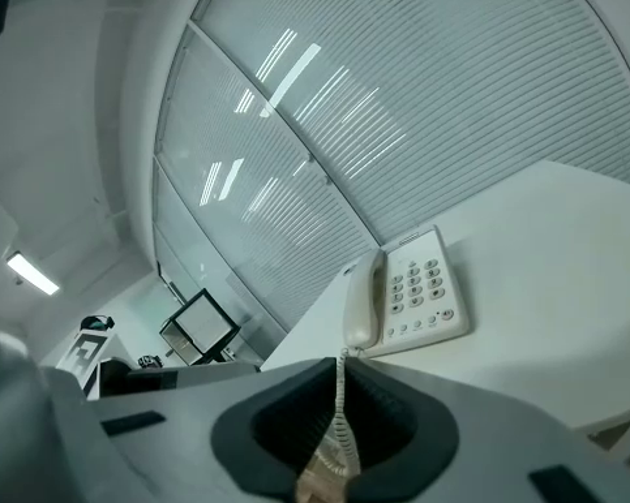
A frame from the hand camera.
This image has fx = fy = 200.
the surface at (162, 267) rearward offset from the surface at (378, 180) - 253 cm.
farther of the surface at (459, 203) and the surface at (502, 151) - The surface at (459, 203).
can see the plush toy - 0.
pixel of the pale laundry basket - Pale laundry basket not found.
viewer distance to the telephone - 26 cm.
